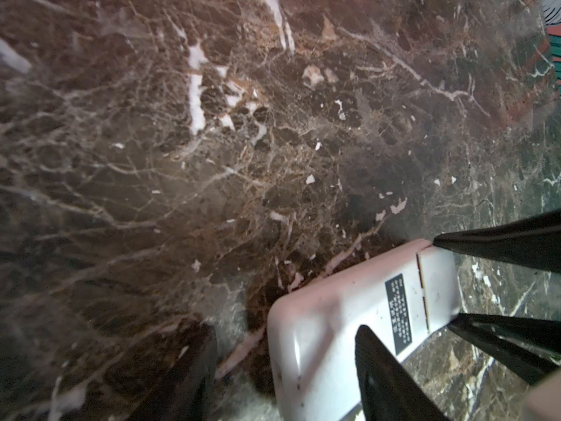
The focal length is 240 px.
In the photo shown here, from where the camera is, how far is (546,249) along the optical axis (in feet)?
0.339

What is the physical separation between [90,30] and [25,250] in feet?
0.249

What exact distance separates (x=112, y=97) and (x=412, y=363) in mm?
219

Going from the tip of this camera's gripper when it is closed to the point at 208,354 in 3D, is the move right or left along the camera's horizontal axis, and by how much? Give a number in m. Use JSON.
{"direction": "left", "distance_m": 0.026}

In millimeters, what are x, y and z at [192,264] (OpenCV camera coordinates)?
(-36, 20, 99)

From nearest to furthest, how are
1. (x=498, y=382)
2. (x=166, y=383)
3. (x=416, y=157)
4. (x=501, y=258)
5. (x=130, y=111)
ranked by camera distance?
1. (x=166, y=383)
2. (x=130, y=111)
3. (x=501, y=258)
4. (x=416, y=157)
5. (x=498, y=382)

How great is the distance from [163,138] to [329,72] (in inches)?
4.21

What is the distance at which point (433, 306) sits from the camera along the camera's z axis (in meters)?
0.148

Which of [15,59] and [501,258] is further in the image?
[501,258]

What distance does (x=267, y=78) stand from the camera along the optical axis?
0.123 metres

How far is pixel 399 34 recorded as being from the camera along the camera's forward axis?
0.617 feet

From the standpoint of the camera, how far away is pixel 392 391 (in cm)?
6.4

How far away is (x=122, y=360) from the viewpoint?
8.5cm

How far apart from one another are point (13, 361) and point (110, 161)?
0.063 metres

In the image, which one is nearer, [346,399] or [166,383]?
[166,383]

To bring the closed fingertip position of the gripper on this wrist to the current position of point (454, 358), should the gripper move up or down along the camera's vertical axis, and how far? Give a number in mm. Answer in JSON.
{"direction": "down", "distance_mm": 61}

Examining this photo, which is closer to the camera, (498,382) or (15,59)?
(15,59)

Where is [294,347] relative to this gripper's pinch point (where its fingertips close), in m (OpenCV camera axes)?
(0.005, 0.004, 0.002)

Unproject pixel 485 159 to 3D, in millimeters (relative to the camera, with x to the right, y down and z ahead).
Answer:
(221, -52, 249)

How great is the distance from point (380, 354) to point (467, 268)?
0.622 ft

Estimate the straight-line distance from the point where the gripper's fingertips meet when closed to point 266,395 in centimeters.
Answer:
3.4

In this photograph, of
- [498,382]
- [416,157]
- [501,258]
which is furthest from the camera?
[498,382]

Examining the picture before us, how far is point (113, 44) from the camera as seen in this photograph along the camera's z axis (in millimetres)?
90

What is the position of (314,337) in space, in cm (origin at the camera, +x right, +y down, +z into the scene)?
(1.5, 5.1, 10.3)

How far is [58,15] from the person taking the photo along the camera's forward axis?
8.3 centimetres

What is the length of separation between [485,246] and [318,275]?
91mm

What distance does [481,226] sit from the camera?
23.1cm
